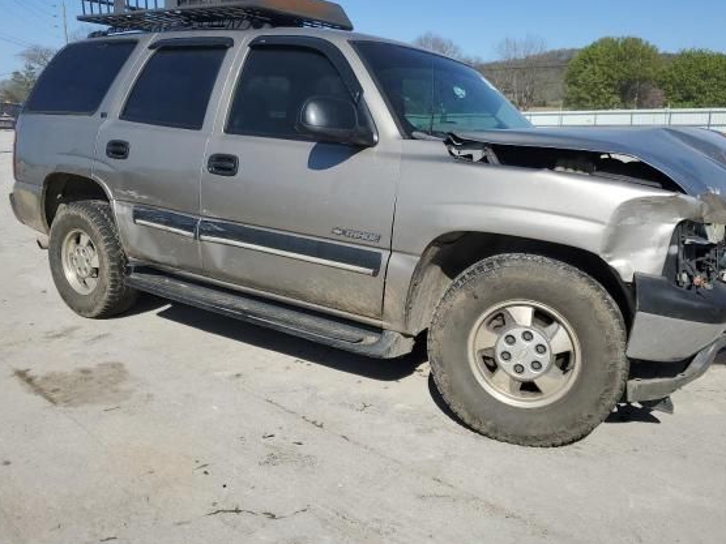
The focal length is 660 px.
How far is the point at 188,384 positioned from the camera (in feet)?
12.7

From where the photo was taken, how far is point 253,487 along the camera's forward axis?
2828 millimetres

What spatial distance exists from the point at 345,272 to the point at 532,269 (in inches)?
39.4

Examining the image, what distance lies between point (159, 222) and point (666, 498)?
3.30 meters

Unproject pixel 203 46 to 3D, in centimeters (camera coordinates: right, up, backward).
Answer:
(-103, 145, -424)

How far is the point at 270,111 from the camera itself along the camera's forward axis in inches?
151

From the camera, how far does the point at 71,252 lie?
5102 millimetres

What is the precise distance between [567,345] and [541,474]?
592 millimetres

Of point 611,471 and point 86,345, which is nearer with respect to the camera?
point 611,471

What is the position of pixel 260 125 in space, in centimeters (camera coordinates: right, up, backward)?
(-60, 85, -384)

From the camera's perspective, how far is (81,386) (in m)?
3.84

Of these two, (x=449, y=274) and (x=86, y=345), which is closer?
(x=449, y=274)

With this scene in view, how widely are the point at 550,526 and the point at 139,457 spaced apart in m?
1.84

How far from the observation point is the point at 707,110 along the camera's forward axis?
37.6 m

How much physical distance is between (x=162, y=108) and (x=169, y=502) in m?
2.65

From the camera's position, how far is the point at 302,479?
2893 mm

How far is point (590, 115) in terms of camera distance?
39.6 meters

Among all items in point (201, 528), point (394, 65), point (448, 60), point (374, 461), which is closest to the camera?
point (201, 528)

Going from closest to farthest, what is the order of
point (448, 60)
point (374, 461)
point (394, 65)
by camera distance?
point (374, 461)
point (394, 65)
point (448, 60)

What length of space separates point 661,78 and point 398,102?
68.4 m

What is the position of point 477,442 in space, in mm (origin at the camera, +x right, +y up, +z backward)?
(559, -837, -3207)

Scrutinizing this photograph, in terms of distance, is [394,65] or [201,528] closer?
[201,528]

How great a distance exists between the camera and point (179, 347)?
4.47 m
